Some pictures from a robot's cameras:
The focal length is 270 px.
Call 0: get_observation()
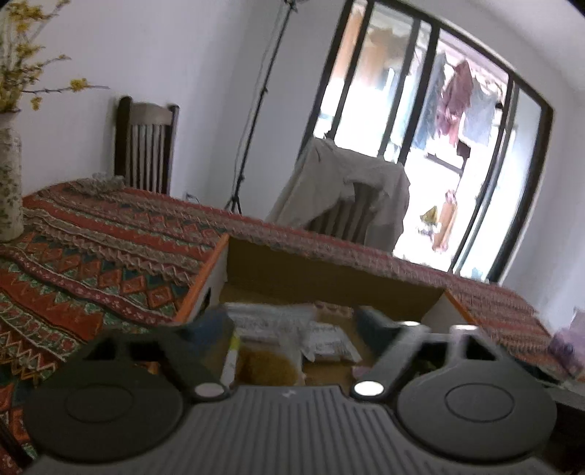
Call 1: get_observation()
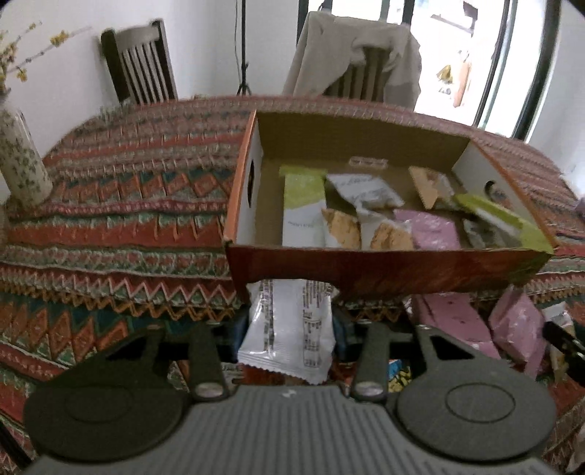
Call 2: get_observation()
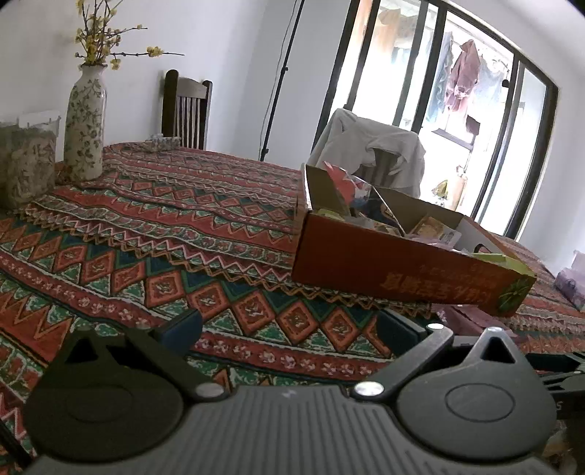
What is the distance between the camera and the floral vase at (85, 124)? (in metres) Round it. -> 0.3
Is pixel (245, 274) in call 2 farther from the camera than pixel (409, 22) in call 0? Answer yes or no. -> No.
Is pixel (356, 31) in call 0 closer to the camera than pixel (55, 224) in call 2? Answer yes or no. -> No.
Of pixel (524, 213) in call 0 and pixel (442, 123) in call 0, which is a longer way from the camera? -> pixel (442, 123) in call 0
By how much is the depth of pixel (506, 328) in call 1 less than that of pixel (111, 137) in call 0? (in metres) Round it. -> 0.5
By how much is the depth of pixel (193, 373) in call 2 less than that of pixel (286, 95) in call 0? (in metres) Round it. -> 1.6
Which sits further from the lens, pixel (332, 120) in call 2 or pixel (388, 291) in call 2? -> pixel (332, 120) in call 2
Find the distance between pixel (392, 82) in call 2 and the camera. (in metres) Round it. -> 1.8
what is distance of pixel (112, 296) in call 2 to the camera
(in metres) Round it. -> 0.2
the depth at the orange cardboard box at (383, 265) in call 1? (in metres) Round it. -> 0.2
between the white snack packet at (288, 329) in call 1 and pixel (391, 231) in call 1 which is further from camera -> pixel (391, 231) in call 1
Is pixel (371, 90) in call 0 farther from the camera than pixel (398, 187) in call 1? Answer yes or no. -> Yes.
